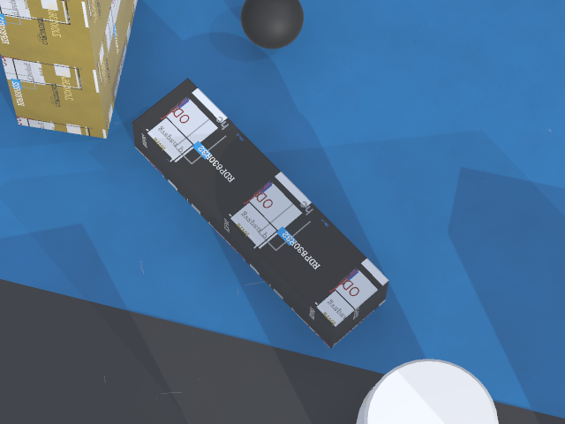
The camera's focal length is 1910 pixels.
[request] Could you estimate how far the ball at (272, 22) is from the camera? Use a full sentence.
[reply] In this image, the depth of the ball at (272, 22) is roughly 1.183 m.
[request] What depth does the camera see the box at (259, 213) at? Use a full sentence.
[reply] The box at (259, 213) has a depth from the camera of 1.132 m.
[request] What is the distance between the camera and the spot at pixel (65, 94)? Use a full sentence.
[reply] The camera is separated from the spot at pixel (65, 94) by 1.139 m.
[request] ok so the spot at pixel (86, 19) and the spot at pixel (214, 68), which one is further away from the camera in this shot
Use a full sentence.
[reply] Of the two, the spot at pixel (86, 19) and the spot at pixel (214, 68), the farther is the spot at pixel (214, 68).
[request] What's the spatial distance between the ball at (272, 22) and the spot at pixel (240, 248)? Use a full sentence.
[reply] The actual distance between the ball at (272, 22) and the spot at pixel (240, 248) is close to 0.145 m.
[request] how far away is the spot at pixel (154, 115) from the camera in this shot
Use a full sentence.
[reply] The spot at pixel (154, 115) appears at a camera distance of 1.155 m.
